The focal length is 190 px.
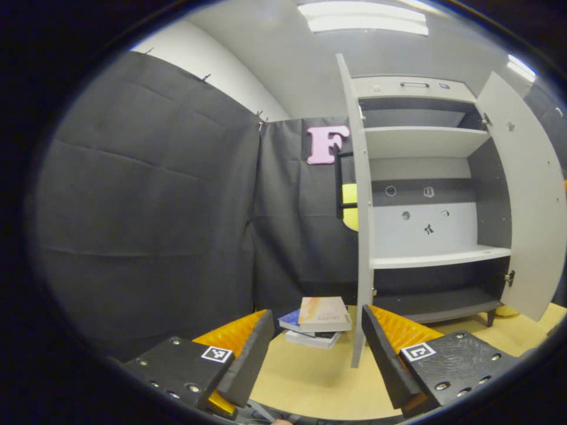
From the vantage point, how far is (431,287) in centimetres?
51.7

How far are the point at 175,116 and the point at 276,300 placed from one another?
1317mm

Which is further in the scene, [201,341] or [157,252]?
[157,252]

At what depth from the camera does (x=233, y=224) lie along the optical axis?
3.392 feet

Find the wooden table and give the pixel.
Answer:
(311, 383)

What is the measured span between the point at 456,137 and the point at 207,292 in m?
1.303

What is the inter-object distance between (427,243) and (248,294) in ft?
3.275

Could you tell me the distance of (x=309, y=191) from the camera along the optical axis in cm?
110.6

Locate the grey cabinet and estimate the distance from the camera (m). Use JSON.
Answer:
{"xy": [435, 177], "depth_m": 0.609}

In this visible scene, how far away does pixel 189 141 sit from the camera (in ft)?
2.697

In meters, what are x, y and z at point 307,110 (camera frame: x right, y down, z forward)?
(0.324, -1.891, 2.635)

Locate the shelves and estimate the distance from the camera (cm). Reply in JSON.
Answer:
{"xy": [441, 257], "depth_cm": 41.4}

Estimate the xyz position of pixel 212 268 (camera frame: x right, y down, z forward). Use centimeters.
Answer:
(-36.2, 31.1, 86.4)

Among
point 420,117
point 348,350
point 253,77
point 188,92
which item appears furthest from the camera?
point 253,77

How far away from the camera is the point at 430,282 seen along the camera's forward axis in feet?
1.738

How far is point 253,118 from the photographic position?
1.299 m

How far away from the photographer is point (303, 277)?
1.038 m

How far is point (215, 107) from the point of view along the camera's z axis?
3.181ft

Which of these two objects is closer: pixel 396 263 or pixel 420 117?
pixel 396 263

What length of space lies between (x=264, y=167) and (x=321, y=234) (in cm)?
62.7
